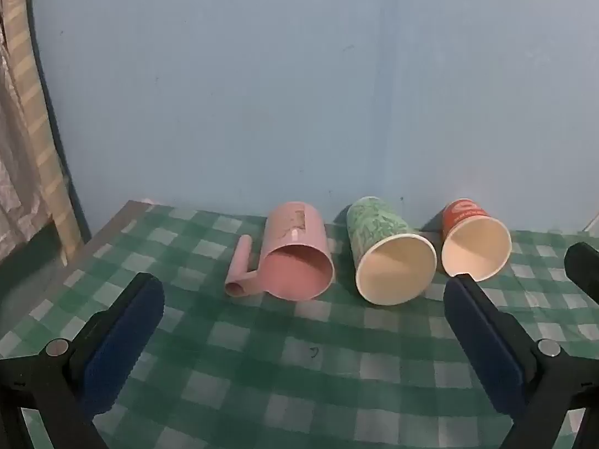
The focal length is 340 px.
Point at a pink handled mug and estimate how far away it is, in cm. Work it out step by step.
Position in the image: (296, 268)
Edge pixels: (278, 297), (284, 203)
Size in the image = √((284 - 278)² + (297 - 203)²) = 94 px
True size ≈ 10.3 cm
Distance from the camera = focal length · true size / size in the image = 340 · 10.3 / 94 = 37.3 cm
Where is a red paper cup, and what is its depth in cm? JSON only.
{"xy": [476, 243], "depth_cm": 39.7}
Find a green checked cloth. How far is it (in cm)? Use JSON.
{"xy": [259, 407], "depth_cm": 21.5}
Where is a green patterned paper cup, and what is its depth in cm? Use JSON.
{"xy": [394, 261], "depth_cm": 36.6}
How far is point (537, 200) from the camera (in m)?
0.438
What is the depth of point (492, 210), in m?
0.451
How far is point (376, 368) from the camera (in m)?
0.256
